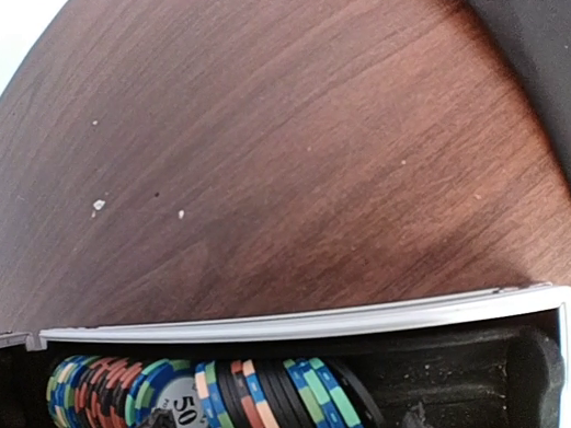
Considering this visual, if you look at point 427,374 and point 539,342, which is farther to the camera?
point 427,374

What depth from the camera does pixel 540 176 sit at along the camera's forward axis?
0.355 feet

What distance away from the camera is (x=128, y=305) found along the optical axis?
0.161 metres

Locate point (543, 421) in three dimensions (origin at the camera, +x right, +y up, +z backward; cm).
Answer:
(7.1, -5.5, -7.2)

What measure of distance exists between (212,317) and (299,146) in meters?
0.077

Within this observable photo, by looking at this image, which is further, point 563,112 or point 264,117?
point 264,117

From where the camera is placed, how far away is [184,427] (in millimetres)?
113

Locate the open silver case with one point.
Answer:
(295, 319)

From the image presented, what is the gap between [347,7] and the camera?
0.458ft

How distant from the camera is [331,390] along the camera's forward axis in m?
0.094

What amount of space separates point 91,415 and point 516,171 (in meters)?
0.180

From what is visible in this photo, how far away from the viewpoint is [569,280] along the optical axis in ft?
0.329

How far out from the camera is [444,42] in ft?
0.409

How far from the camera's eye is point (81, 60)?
7.74 inches

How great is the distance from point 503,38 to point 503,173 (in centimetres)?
5.2

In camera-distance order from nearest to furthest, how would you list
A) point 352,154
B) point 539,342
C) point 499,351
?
point 539,342
point 499,351
point 352,154

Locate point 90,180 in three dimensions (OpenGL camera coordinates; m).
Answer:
(-0.104, 0.020, -0.179)

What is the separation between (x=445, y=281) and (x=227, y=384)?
0.260ft

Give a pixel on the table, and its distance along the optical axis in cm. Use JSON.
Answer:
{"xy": [252, 135], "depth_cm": 14.7}
